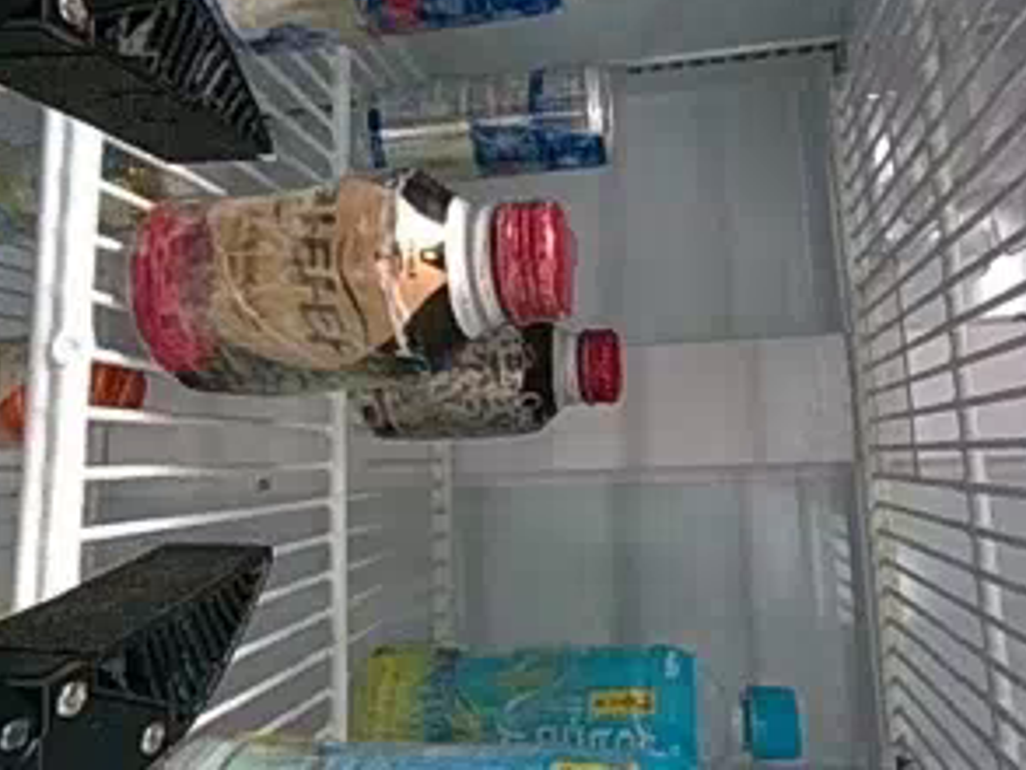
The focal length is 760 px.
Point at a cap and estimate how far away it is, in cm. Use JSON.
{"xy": [530, 222], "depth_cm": 22.4}
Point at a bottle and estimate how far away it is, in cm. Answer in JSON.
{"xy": [313, 288], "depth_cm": 21.1}
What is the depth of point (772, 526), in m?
0.499
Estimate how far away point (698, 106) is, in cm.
53.9
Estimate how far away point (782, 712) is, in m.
0.337
